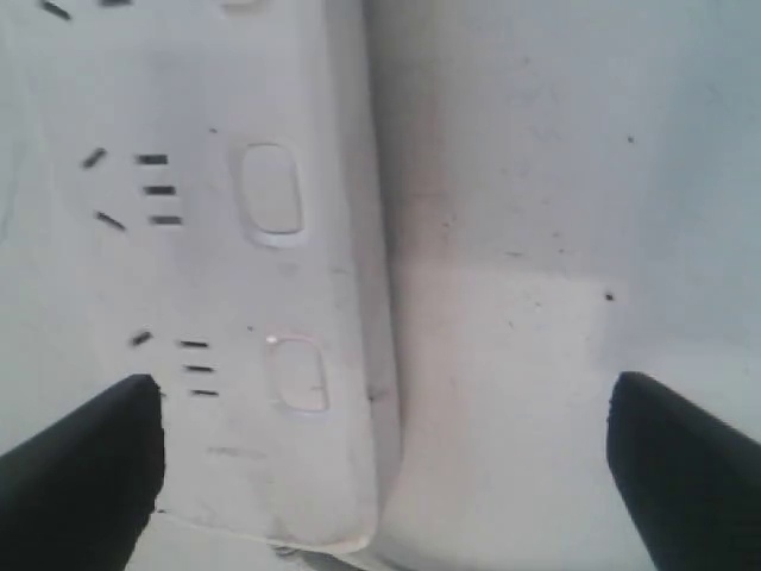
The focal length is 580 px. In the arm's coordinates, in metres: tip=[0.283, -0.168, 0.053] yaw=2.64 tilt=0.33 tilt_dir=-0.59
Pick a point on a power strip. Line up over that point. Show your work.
Power strip: pixel (196, 133)
Where the gripper would land: (427, 343)
Offset right in the image ≈ -0.041 m
Offset up in the image ≈ 0.054 m
Image right, in the arm's axes = (cos(yaw), sin(yaw)) = (cos(2.64), sin(2.64)) = (-0.877, 0.481)
Image up, in the arm's axes = (-sin(yaw), cos(yaw)) = (-0.481, -0.877)
Move = offset right · image right + offset up · image up = -0.041 · (-0.877, 0.481) + 0.054 · (-0.481, -0.877) = (0.010, -0.067) m
Goal = tip + move = (0.283, -0.168) + (0.010, -0.067) = (0.293, -0.235) m
Distance to move = √(0.010² + (-0.067)²) = 0.068 m
Lined up to begin with (within 0.02 m)? 0.068 ≥ 0.02, so no
